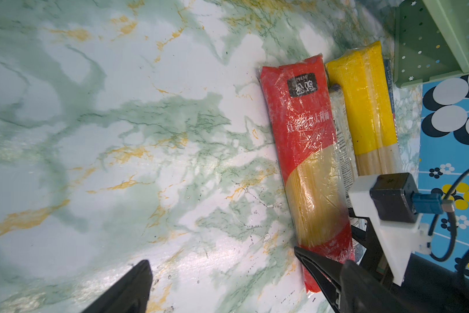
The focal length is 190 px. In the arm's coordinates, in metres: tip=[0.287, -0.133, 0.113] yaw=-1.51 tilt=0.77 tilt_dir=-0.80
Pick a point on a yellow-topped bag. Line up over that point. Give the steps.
Yellow-topped bag: at (357, 72)
Spot straight below the gripper: (176, 219)
Offset right in the image ≈ 0.248 m
Offset up in the image ≈ 0.169 m
Image right, in the arm's axes = (cos(yaw), sin(yaw)) = (cos(-1.51), sin(-1.51)) = (0.061, -0.998)
Image up, in the arm's axes = (-sin(yaw), cos(yaw)) = (0.998, 0.061)
Move = offset right × image right + offset up × image up = 0.248 × (0.061, -0.998) + 0.169 × (0.998, 0.061) = (0.184, -0.237) m
New position = tip + move = (0.287, -0.133) + (0.184, -0.237) = (0.471, -0.370) m
Distance to move = √(0.184² + (-0.237)²) = 0.300 m
Lined up to begin with (within 0.02 m)? 0.300 ≥ 0.02, so no
